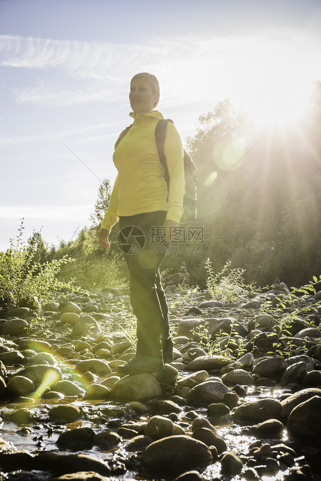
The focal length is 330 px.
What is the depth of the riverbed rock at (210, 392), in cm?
239.8
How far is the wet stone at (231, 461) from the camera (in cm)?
149.4
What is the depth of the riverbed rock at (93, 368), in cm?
308.8
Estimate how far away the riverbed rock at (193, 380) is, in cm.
269.1
